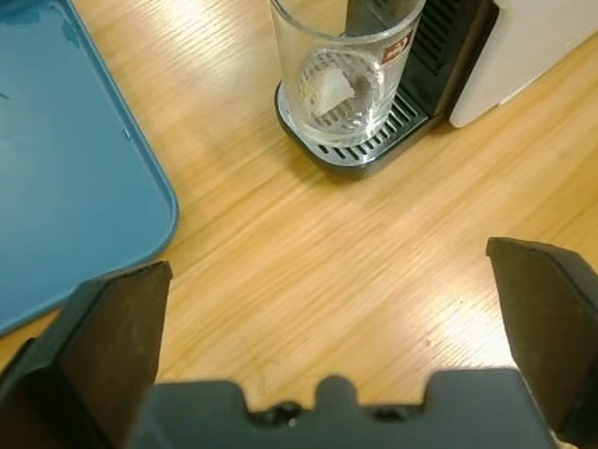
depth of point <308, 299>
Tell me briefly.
254 millimetres, roughly.
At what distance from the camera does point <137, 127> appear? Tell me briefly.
Around 289 millimetres.
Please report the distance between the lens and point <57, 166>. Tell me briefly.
About 288 millimetres.
